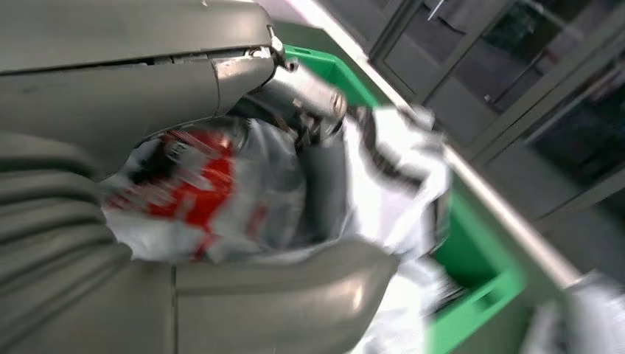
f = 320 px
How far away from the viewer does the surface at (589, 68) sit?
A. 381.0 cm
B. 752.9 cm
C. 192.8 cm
C.
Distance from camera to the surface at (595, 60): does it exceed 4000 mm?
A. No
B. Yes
A.
